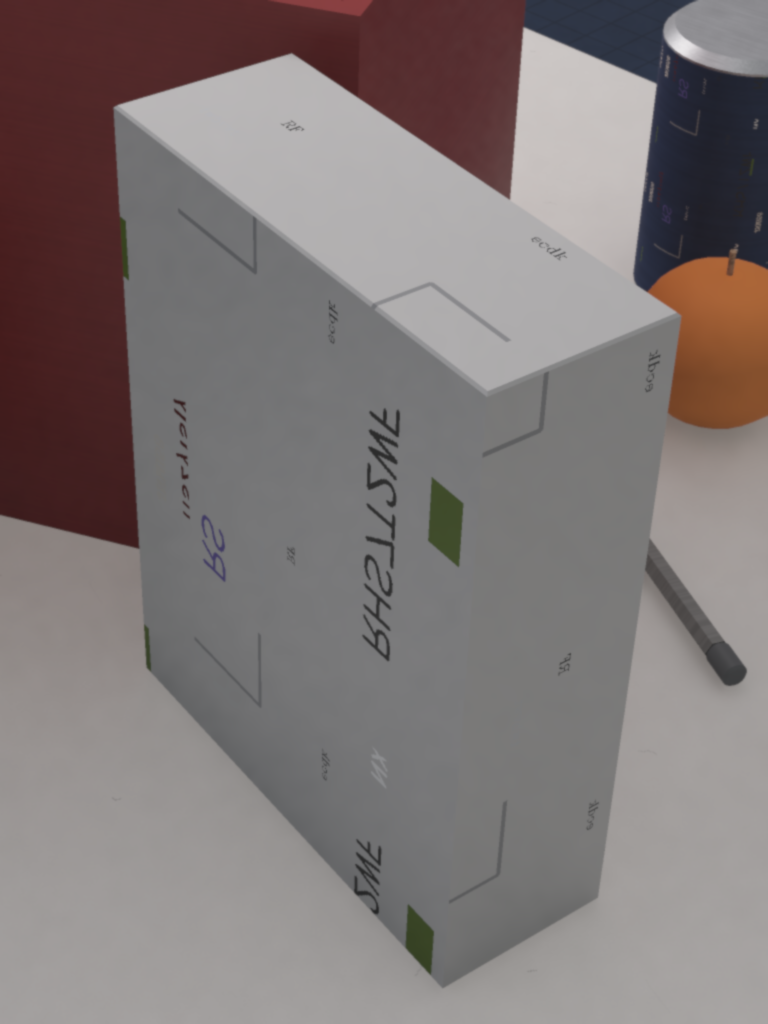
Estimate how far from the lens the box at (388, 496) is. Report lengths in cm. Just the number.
51.1
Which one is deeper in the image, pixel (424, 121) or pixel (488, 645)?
pixel (424, 121)
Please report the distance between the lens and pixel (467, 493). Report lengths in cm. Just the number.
47.9
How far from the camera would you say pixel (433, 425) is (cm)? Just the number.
48.1
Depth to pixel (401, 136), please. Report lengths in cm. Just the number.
54.9
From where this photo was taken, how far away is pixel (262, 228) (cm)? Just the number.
51.5
